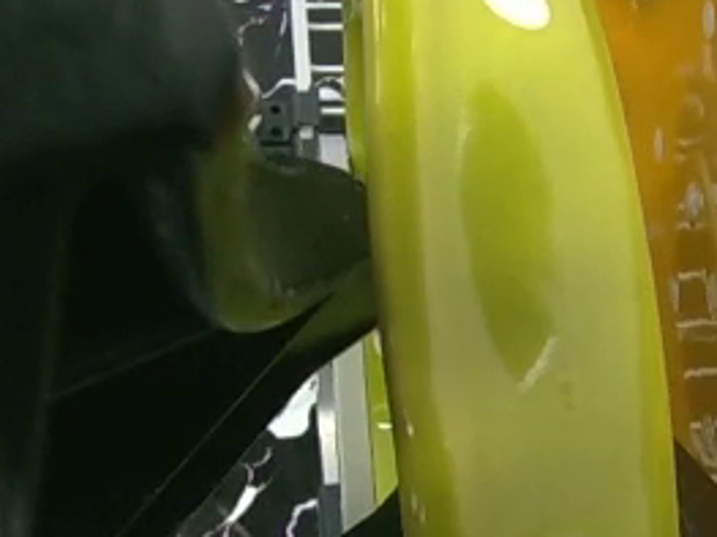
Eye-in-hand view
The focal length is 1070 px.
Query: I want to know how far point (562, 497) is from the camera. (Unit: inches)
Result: 3.3 inches
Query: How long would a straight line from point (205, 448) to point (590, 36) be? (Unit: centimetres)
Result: 6.2 centimetres
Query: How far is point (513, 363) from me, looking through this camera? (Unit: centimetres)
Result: 8.6 centimetres
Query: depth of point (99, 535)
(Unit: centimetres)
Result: 11.4 centimetres
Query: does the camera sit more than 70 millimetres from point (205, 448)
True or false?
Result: true
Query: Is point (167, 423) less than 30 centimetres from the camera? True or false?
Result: true
